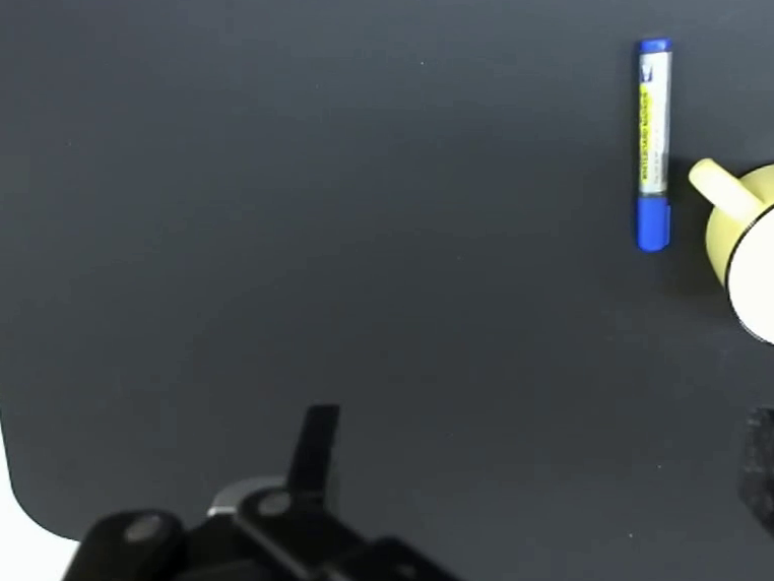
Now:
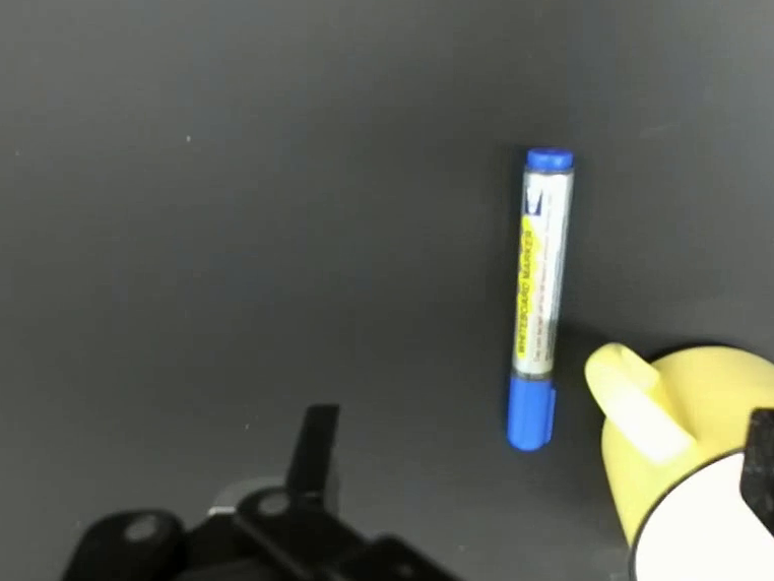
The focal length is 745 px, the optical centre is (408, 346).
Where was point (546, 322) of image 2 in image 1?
[661, 154]
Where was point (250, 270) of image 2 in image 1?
[460, 144]
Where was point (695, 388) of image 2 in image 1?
[767, 184]
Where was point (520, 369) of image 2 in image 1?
[645, 191]
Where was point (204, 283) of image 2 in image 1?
[430, 156]
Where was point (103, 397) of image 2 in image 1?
[363, 244]
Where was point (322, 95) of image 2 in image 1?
[505, 20]
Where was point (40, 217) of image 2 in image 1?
[328, 123]
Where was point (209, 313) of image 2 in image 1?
[433, 176]
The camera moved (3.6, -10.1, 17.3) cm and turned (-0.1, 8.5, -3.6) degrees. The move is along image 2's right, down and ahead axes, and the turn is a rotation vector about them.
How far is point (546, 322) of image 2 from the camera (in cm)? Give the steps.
Same point in image 1: (661, 154)
Lens distortion: small
Without the rotation = (661, 154) rotated by (0.1, -8.5, 3.6) degrees = (554, 172)
Shift in y = 172 - 322 = -150 px
Pixels from centre = 172 - 346 = -174 px
Depth = (focal length × move down - pixels from centre × move ahead) / shift = (745 × (-10.1) - (-174) × 17.3) / (-150) = (-7524.5 - (-3010.2)) / (-150) = -4514.3 / (-150) = 30.1 cm
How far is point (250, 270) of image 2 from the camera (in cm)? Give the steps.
Same point in image 1: (460, 144)
Lens distortion: small
Without the rotation = (460, 144) rotated by (0.1, -8.5, 3.6) degrees = (362, 143)
Shift in y = 143 - 270 = -127 px
Pixels from centre = 143 - 346 = -203 px
Depth = (focal length × move down - pixels from centre × move ahead) / shift = (745 × (-10.1) - (-203) × 17.3) / (-127) = (-7524.5 - (-3511.9)) / (-127) = -4012.6 / (-127) = 31.6 cm
